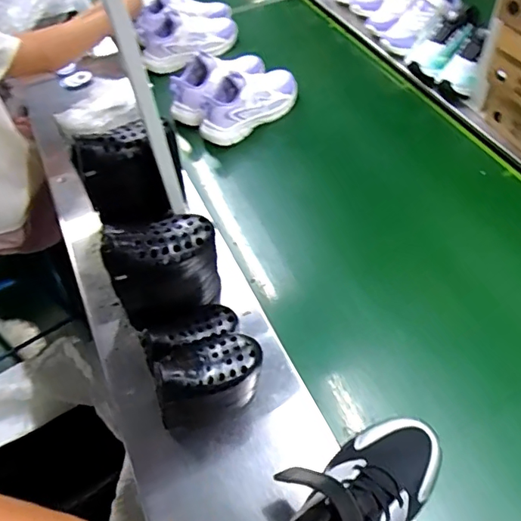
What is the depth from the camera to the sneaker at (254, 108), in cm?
104.2
